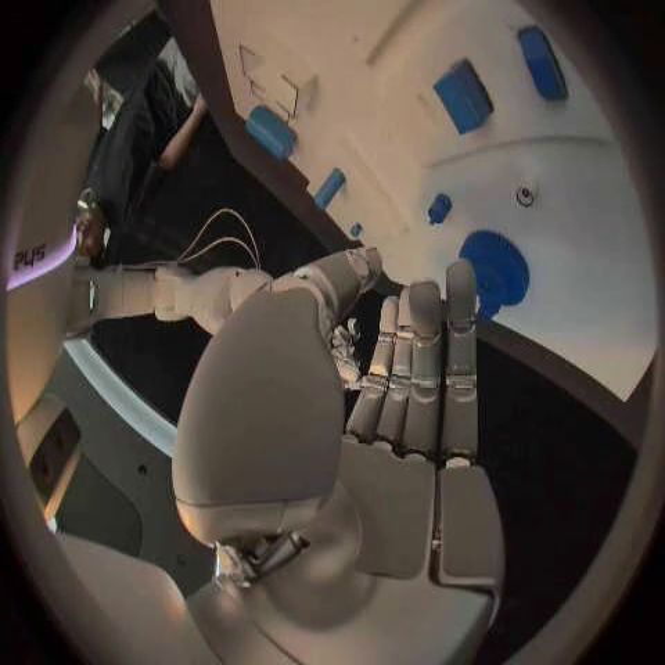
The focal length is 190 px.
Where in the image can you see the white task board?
(582, 182)

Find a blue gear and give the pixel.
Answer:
(493,270)

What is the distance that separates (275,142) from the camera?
0.173m

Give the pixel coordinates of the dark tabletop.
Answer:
(553,417)

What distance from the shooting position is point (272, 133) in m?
0.167
